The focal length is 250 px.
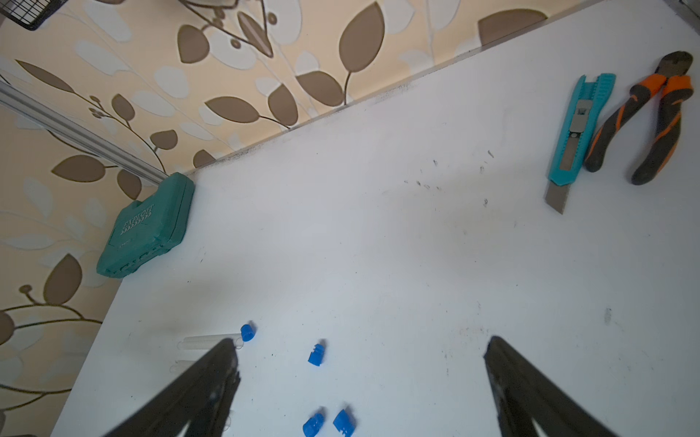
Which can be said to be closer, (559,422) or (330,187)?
(559,422)

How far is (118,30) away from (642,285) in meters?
0.795

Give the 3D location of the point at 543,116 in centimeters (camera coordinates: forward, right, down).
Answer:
(31.0, 23.7, -11.5)

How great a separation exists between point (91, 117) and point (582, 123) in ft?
3.189

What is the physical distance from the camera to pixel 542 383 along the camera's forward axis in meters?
0.072

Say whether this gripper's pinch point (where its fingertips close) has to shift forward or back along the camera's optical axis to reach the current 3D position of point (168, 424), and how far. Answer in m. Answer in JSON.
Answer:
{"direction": "back", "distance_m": 0.031}

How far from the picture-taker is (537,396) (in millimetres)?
69

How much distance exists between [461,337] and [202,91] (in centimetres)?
63.9

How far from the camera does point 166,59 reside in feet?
1.565

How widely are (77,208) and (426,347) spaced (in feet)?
2.869

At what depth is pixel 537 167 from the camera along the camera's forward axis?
28.7cm

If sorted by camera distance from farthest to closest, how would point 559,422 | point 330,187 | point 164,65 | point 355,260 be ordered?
point 164,65 → point 330,187 → point 355,260 → point 559,422

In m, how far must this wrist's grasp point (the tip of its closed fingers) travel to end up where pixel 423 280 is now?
0.215

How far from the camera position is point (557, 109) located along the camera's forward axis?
0.998 ft

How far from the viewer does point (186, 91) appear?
0.533 metres

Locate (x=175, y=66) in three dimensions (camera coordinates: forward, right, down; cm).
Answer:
(48.7, -36.0, -27.5)

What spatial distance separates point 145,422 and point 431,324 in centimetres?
25.8

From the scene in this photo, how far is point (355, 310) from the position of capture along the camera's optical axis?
317mm

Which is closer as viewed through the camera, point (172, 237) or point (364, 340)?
point (364, 340)

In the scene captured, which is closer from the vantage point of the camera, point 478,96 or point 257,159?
point 478,96

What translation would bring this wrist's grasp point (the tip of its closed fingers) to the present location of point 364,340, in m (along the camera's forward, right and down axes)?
(0.201, 0.010, 0.092)

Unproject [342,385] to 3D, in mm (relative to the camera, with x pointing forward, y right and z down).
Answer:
(286, -15, 187)

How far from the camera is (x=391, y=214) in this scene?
0.353m

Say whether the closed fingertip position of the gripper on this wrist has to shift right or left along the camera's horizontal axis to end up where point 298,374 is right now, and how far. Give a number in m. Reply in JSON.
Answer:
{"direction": "left", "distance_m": 0.074}

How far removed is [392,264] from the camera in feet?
1.052

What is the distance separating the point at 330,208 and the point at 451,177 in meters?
0.192

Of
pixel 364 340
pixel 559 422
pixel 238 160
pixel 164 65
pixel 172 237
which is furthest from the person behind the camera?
pixel 238 160
